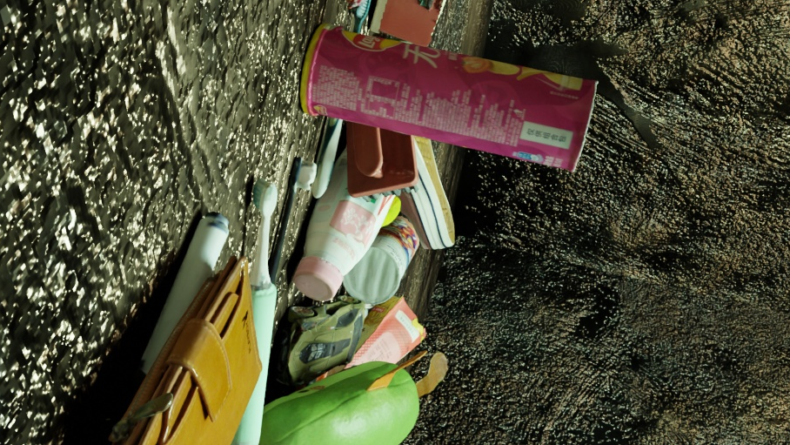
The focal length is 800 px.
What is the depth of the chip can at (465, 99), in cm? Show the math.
Edge pixels: (302, 67), (587, 127)
Actual size parallel to the image plane ≈ 22.0 cm
Size in pixels = √((587 - 302)² + (127 - 67)²) = 291 px
Depth = focal length × actual size / size in pixels = 800 × 22.0 / 291 = 60.5 cm
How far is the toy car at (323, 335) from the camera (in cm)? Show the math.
Edge pixels: (302, 305), (302, 386)
Actual size parallel to the image plane ≈ 7.8 cm
Size in pixels = 386 - 305 = 81 px
Depth = focal length × actual size / size in pixels = 800 × 7.8 / 81 = 77.0 cm
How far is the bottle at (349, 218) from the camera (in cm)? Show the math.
Edge pixels: (345, 154), (315, 300)
Actual size parallel to the image plane ≈ 14.0 cm
Size in pixels = √((345 - 315)² + (300 - 154)²) = 149 px
Depth = focal length × actual size / size in pixels = 800 × 14.0 / 149 = 75.2 cm
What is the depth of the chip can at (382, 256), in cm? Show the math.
Edge pixels: (410, 221), (352, 297)
Actual size parallel to the image plane ≈ 12.4 cm
Size in pixels = √((410 - 352)² + (297 - 221)²) = 96 px
Depth = focal length × actual size / size in pixels = 800 × 12.4 / 96 = 103.3 cm
